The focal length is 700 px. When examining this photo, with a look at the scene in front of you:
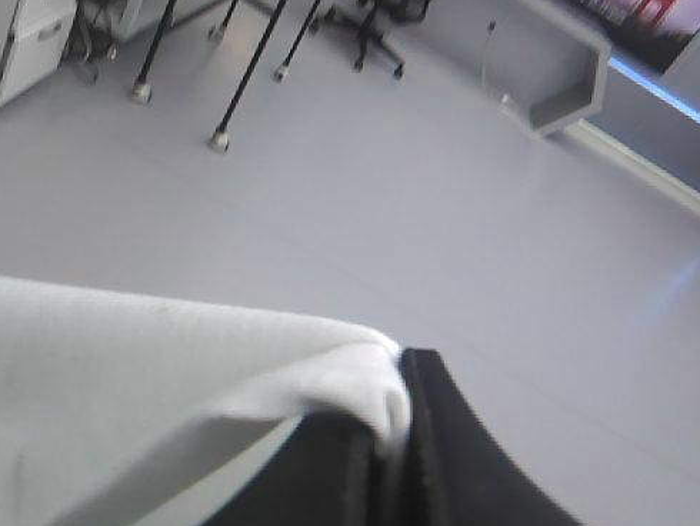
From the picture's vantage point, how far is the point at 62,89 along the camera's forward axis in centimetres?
259.1

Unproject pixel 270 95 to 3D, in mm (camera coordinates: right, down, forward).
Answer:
(-375, -794, 3310)

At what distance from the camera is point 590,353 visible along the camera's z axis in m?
2.924

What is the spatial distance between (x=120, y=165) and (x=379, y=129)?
1.536 meters

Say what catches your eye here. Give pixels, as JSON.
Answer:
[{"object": "T-shirt", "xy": [110, 388]}]

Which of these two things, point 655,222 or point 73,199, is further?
point 655,222

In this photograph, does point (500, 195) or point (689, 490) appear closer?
point (689, 490)

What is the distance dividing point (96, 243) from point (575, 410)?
1728 mm

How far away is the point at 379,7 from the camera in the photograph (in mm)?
3809

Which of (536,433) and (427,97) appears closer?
(536,433)

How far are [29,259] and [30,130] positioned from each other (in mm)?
610

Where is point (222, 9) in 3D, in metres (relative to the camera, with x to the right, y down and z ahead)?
(-0.675, -1.341, 3.690)

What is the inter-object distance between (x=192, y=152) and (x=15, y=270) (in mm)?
939

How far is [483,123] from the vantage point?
4415mm

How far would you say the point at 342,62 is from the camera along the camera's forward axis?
13.248ft

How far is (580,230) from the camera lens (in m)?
3.842

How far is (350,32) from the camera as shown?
4.233 metres

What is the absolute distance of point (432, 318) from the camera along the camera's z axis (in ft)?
8.459
